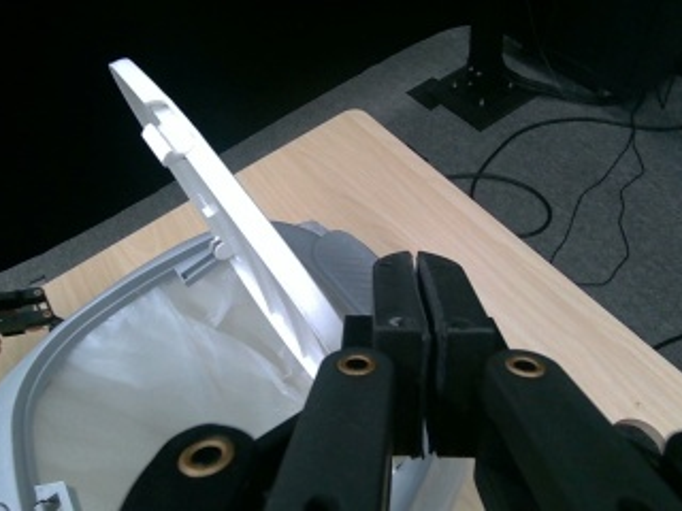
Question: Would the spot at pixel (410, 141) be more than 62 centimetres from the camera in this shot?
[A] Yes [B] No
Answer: [A]

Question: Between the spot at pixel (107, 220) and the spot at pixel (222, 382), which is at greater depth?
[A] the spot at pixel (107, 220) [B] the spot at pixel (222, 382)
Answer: [A]

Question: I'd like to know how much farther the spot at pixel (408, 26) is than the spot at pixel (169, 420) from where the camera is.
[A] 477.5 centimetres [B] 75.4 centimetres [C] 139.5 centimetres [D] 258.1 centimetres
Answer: [C]

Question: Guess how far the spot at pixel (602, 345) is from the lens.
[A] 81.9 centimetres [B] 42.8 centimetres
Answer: [B]

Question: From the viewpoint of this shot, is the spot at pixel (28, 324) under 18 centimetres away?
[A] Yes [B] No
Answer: [B]

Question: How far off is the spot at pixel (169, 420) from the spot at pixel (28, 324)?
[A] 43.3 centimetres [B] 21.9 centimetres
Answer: [B]

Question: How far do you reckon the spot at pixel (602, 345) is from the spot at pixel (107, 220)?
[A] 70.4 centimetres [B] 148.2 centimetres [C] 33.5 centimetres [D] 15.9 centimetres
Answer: [B]

